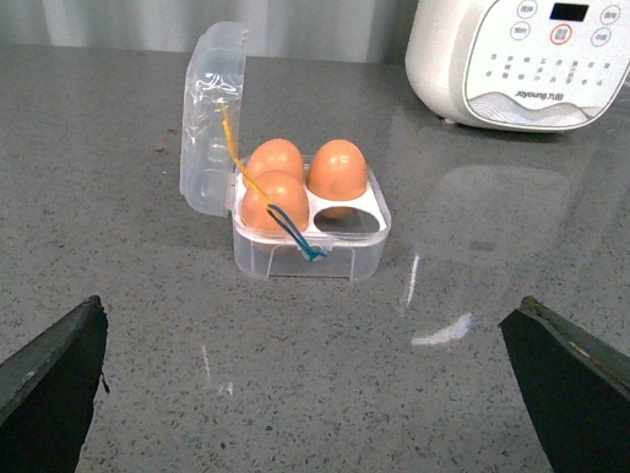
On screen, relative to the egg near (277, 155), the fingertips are lower.
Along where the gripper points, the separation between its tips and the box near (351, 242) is 16 cm.
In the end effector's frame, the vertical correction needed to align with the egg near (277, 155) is 6 cm down.
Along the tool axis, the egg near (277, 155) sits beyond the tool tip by 22 cm.
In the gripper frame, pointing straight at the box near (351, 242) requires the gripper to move down.
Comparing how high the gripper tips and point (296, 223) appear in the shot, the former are lower.
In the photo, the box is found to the right of the gripper.
